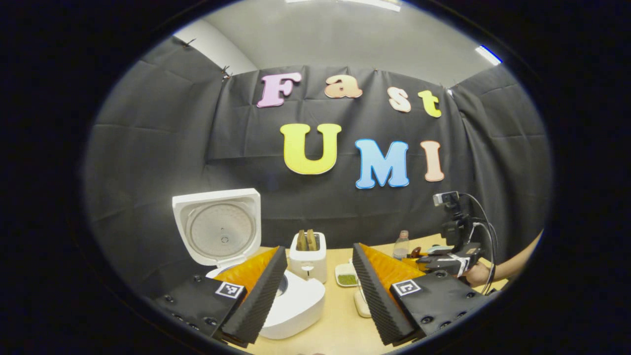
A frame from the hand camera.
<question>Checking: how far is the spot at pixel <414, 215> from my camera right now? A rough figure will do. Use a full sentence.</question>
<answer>The spot at pixel <414, 215> lies at roughly 0.90 m from the camera.</answer>
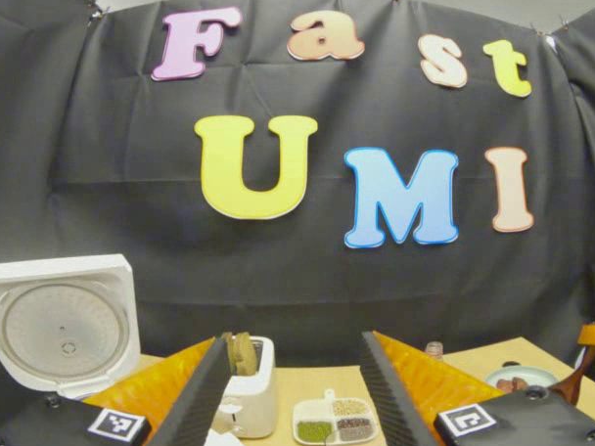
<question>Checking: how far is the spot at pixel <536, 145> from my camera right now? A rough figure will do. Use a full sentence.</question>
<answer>The spot at pixel <536, 145> lies at roughly 0.88 m from the camera.</answer>
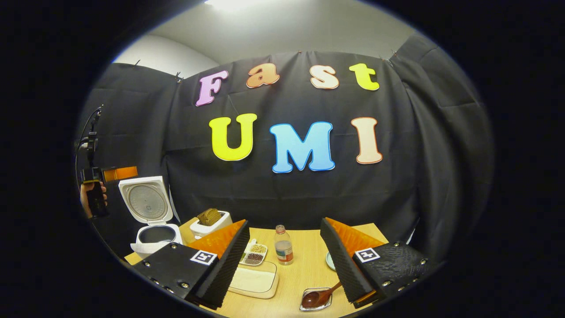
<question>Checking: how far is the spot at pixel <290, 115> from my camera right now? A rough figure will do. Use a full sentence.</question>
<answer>The spot at pixel <290, 115> lies at roughly 0.78 m from the camera.</answer>
